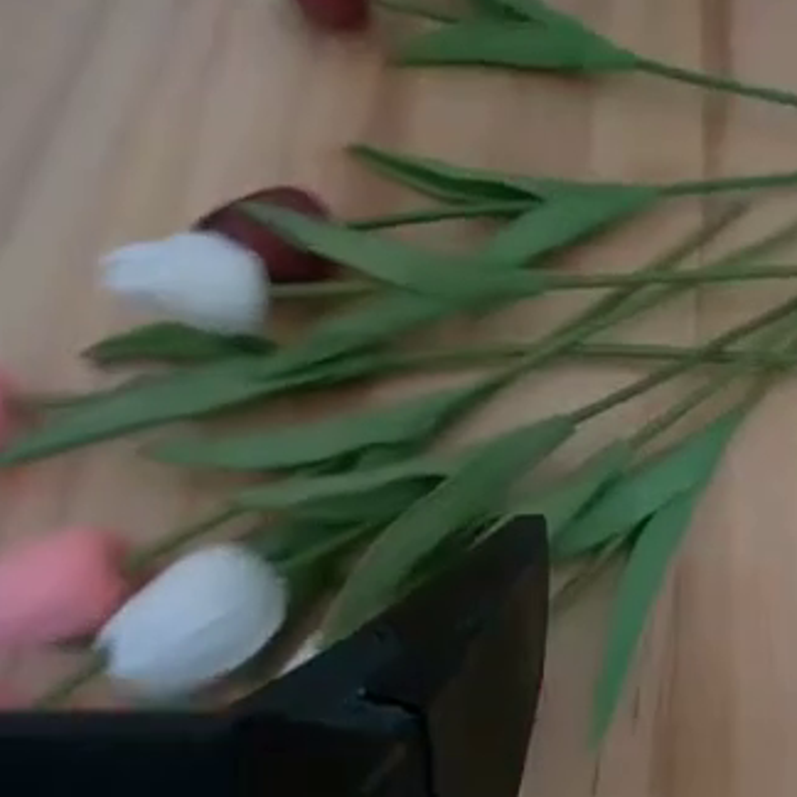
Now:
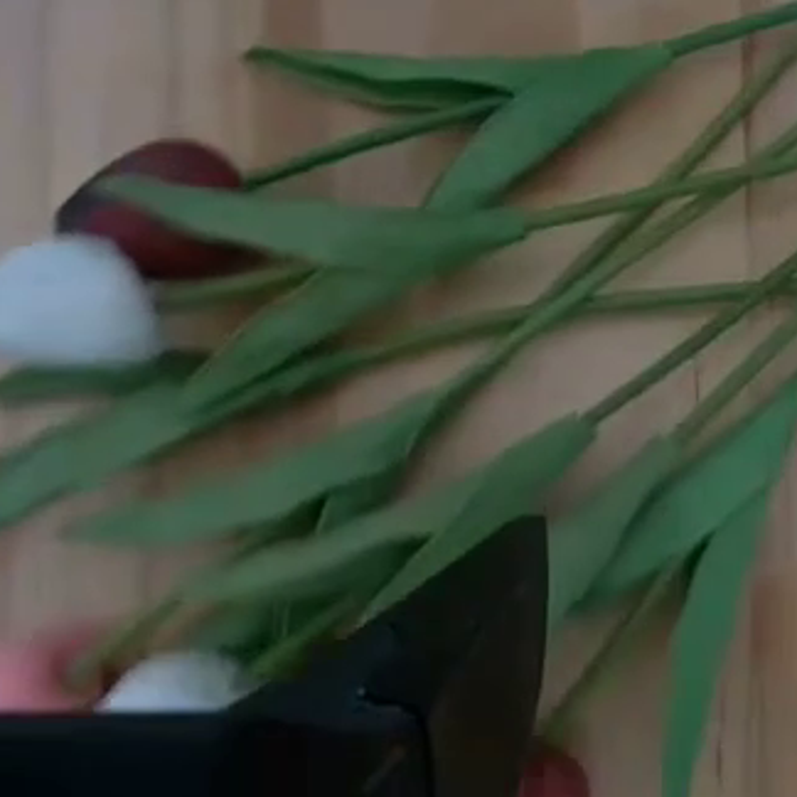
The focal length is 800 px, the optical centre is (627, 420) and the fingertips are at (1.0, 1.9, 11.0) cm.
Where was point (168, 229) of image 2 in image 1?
[285, 243]
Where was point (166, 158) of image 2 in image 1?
[289, 198]
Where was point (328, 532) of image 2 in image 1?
[363, 471]
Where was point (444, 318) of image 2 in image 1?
[465, 344]
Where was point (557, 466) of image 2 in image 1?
[543, 448]
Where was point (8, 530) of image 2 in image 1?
[94, 444]
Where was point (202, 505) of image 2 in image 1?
[260, 445]
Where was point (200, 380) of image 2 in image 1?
[278, 354]
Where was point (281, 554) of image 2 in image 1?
[323, 481]
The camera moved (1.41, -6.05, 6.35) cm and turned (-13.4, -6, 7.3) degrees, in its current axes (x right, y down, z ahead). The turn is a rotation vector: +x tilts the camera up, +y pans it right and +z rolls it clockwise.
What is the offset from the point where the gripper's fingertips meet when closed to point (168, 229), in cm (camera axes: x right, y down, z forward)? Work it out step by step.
Same point in image 1: (285, 243)
Lens distortion: small
With the camera's turn undone = (285, 243) rotated by (13.4, 6, -7.3) degrees = (326, 88)
Parallax in x = 326 − 168 = 158 px
Pixels from centre = 326 − 627 = -301 px
Depth = (focal length × move right − pixels from centre × move ahead) ÷ parallax = (800 × 1.41 − (-301) × 6.35) ÷ 158 = (1128 − (-1911.35)) ÷ 158 = 3039.35 ÷ 158 = 19.2 cm
Right of the camera = (x − centre x) × depth ÷ focal length = (168 − 627) × 19.2 ÷ 800 = -11.0 cm
Down from the camera = (y − centre y) × depth ÷ focal length = (229 − 420) × 19.2 ÷ 800 = -4.6 cm
From the fingertips = (right, down, depth) − fingertips = (-11.0, -4.6, 19.2) − (1.0, 1.9, 11.0) = (-12.0, -6.5, 8.2) cm
Between the fingers? no
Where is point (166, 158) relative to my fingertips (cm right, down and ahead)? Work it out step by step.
Same point in image 1: (289, 198)
Lens distortion: small
With the camera's turn undone = (289, 198) rotated by (13.4, 6, -7.3) degrees = (320, 37)
Parallax in x = 320 − 166 = 154 px
Pixels from centre = 320 − 627 = -307 px
Depth = (focal length × move right − pixels from centre × move ahead) ÷ parallax = (800 × 1.41 − (-307) × 6.35) ÷ 154 = (1128 − (-1949.45)) ÷ 154 = 3077.45 ÷ 154 = 20.0 cm
Right of the camera ≈ -11.7 cm
Down from the camera ≈ -6.6 cm
From the fingertips = (right, down, depth) − fingertips = (-11.7, -6.6, 20.0) − (1.0, 1.9, 11.0) = (-12.7, -8.5, 9.0) cm
Between the fingers? no
